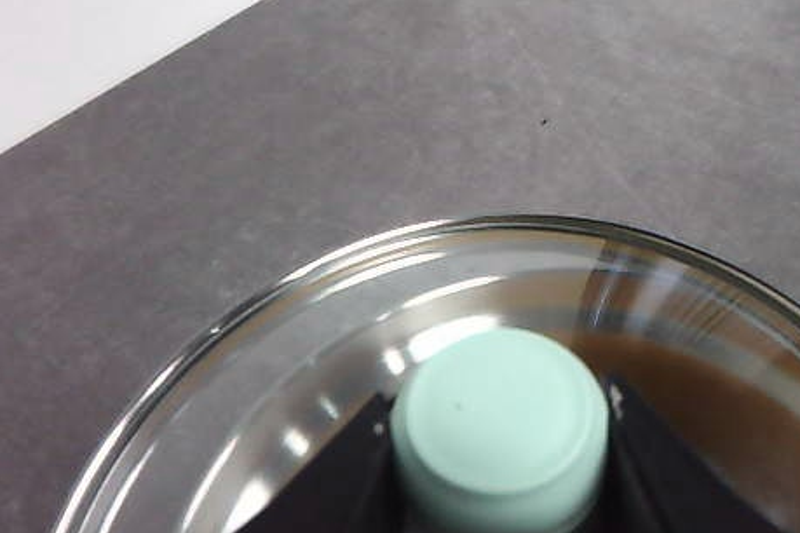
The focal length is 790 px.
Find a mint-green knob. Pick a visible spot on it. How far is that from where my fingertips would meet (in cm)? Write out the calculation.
Where the fingertips would meet: at (500, 376), depth ≈ 13.3 cm
Mint-green knob: at (501, 417), depth ≈ 10.0 cm
Ahead = object depth - fingertip depth = 10.0 - 13.3 = -3.3 cm
Right of the fingertips ≈ 0.0 cm
Down from the fingertips ≈ -0.2 cm
Total distance = √(ahead² + right² + down²) = √((-3.3)² + 0.0² + (-0.2)²) = 3.3 cm
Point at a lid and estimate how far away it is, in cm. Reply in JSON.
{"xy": [753, 382], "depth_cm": 16.2}
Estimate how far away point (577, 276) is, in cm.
18.0
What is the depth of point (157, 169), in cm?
48.7
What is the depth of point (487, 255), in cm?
18.4
